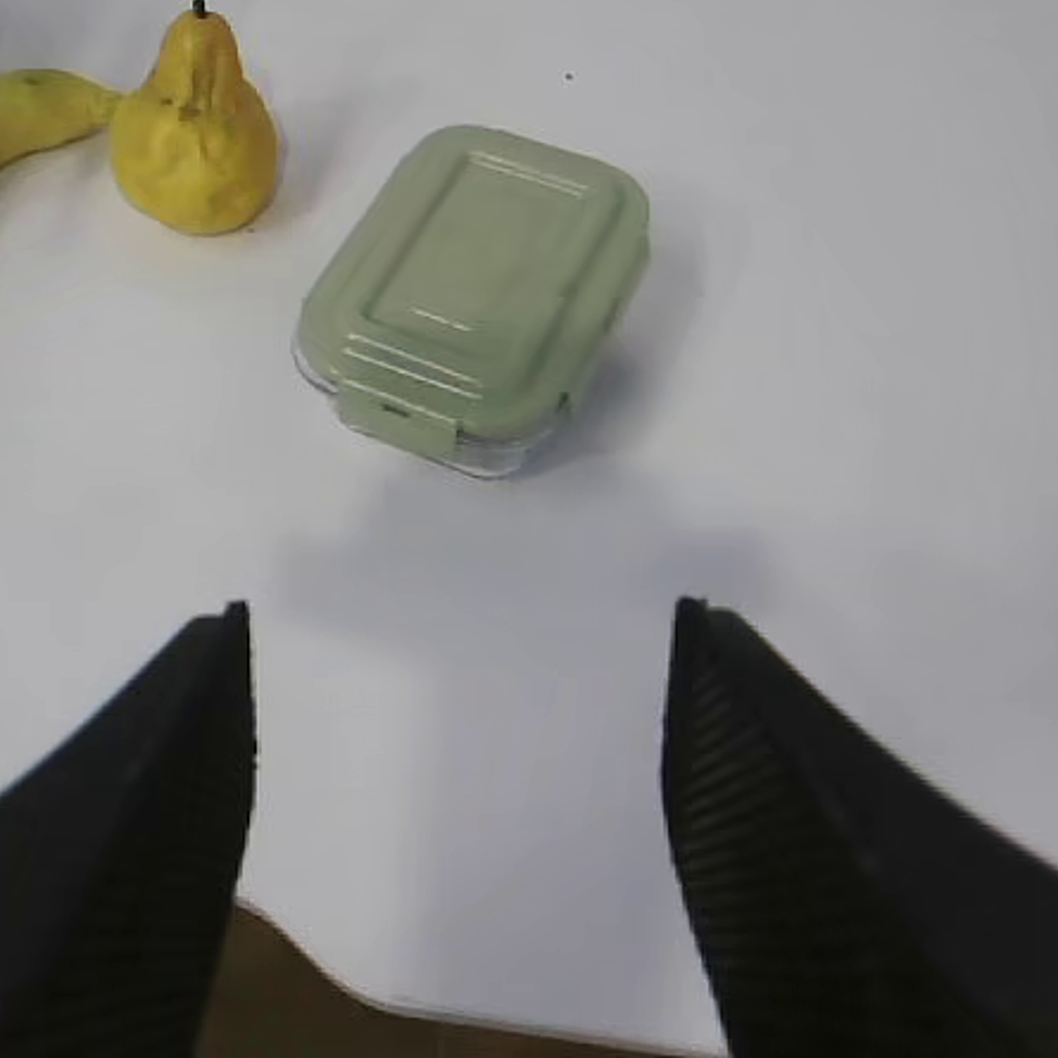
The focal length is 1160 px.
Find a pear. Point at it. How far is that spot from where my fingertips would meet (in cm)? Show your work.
Where the fingertips would meet: at (457, 688), depth ~ 12.1 cm
Pear: at (191, 136), depth ~ 47.5 cm
Ahead = object depth - fingertip depth = 47.5 - 12.1 = 35.4 cm
Right of the fingertips ~ -11.1 cm
Down from the fingertips ~ -15.0 cm
Straight-line distance = sqrt(ahead**2 + right**2 + down**2) = sqrt(35.4**2 + (-11.1)**2 + (-15.0)**2) = 40.0 cm
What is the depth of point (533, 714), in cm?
39.5
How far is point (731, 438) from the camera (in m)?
0.458
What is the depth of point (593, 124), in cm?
56.4
